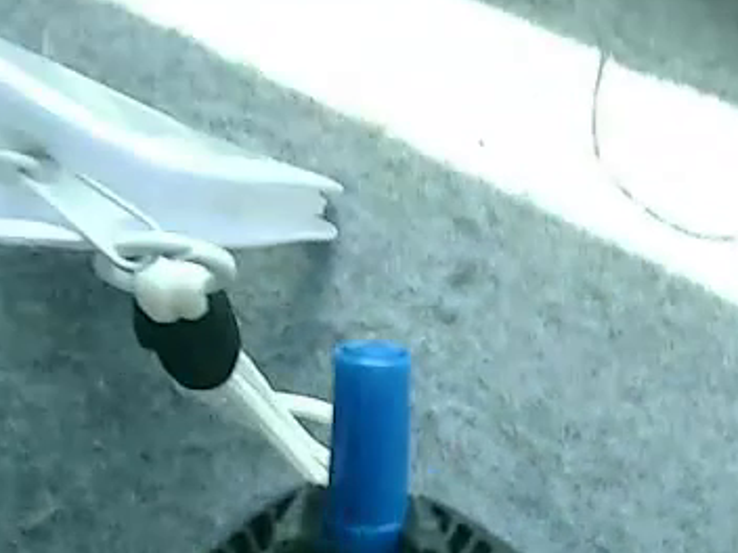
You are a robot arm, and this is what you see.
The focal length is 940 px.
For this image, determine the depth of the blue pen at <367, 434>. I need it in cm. around 11.7 cm
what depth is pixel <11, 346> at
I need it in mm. around 334 mm
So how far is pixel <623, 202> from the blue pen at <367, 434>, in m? around 0.261 m
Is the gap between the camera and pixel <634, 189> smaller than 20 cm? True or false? false
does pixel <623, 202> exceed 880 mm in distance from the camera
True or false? false
